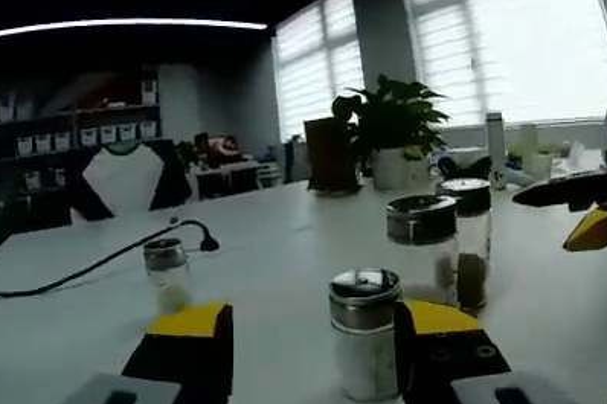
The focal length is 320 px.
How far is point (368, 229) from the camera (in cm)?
59.4
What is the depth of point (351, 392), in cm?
17.5
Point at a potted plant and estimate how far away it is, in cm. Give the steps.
Position in the image: (392, 121)
Edge pixels: (377, 87), (426, 178)
Span in pixels = sqrt((426 - 377)^2 + (178 - 87)^2) = 103 px
Real span: about 33.4 cm
Depth = focal length * real span / span in pixels = 320 * 33.4 / 103 = 103.8 cm
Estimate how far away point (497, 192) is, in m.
0.742
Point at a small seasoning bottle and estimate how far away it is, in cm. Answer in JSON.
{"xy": [165, 259], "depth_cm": 28.0}
